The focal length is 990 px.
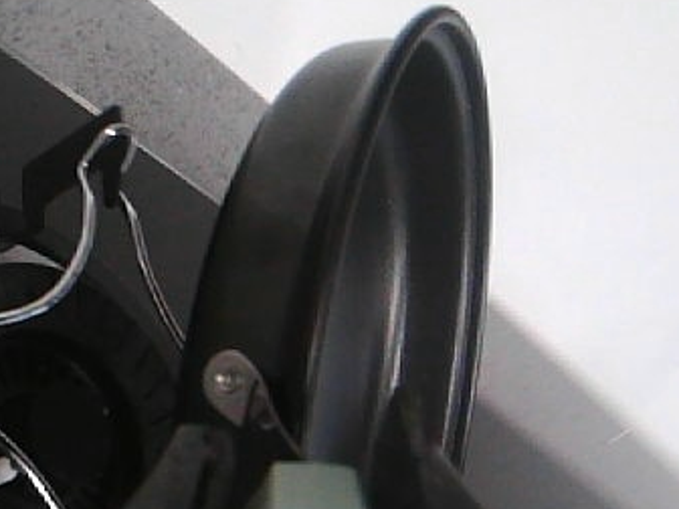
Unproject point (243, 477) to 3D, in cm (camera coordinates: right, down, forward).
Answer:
(-1.1, 2.6, 11.6)

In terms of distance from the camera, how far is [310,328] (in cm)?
13.2

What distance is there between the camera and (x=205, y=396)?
130 mm

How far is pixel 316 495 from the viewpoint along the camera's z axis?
9.7 centimetres

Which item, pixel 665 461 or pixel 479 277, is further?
pixel 665 461

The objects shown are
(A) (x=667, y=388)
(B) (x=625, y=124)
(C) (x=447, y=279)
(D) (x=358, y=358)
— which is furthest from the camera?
(A) (x=667, y=388)

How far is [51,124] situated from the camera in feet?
1.307

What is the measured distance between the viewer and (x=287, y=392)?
0.129m

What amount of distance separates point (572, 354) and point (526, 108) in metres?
0.275

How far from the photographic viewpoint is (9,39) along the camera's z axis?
402mm

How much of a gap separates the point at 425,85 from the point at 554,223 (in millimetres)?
429

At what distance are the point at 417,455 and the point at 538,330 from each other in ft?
2.138

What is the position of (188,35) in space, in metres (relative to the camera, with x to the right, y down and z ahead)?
(-0.078, -0.113, 0.515)

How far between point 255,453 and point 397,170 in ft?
0.449

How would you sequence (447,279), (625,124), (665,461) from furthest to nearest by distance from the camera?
(665,461)
(625,124)
(447,279)

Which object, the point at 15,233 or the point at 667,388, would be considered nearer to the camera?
the point at 15,233

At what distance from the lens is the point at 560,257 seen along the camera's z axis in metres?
0.673

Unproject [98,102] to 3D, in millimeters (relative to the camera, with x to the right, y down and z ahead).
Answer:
(-105, -66, 431)

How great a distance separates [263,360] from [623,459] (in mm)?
732

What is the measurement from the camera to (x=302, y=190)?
0.465 feet

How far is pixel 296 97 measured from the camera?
0.517 feet

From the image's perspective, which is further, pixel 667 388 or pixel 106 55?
pixel 667 388
